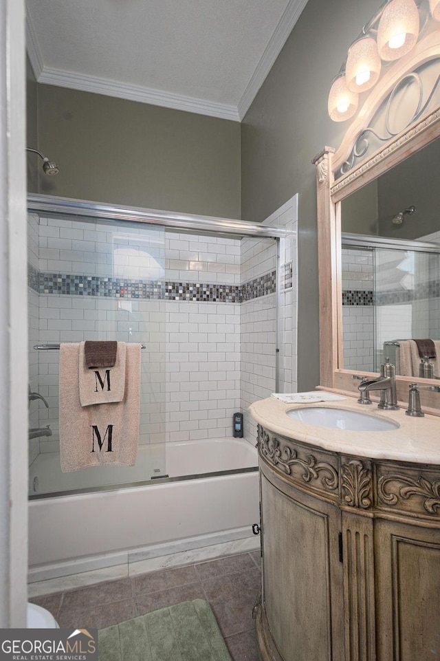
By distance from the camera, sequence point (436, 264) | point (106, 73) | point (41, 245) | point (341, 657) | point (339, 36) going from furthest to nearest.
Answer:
point (106, 73) → point (41, 245) → point (339, 36) → point (436, 264) → point (341, 657)

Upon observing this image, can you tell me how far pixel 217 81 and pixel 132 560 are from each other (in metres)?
3.27

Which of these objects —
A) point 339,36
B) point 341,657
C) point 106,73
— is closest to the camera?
point 341,657

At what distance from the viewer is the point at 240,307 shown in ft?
9.66

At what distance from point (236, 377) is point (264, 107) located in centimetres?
213

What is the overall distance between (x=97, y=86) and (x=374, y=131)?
226 cm

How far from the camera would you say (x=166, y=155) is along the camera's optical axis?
2711 mm

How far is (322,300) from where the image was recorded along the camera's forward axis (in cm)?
163

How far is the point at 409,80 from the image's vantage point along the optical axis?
1138 millimetres

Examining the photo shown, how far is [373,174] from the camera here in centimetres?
131

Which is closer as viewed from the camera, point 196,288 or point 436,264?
point 436,264

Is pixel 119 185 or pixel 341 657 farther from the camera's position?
pixel 119 185

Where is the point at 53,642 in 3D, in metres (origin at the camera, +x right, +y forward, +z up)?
(-0.18, 0.35, -0.34)

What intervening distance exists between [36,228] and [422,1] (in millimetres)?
2019

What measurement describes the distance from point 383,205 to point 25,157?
4.37ft

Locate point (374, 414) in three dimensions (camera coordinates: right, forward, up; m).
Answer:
(0.52, 1.09, -0.28)

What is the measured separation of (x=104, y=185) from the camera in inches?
100

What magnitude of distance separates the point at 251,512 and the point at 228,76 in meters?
3.05

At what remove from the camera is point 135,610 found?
1412mm

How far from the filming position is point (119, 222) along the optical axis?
183cm

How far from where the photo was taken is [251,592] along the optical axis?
1.50m

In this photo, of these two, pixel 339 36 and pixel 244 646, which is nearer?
pixel 244 646

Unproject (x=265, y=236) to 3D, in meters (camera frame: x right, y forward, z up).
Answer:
(0.29, 2.06, 0.59)
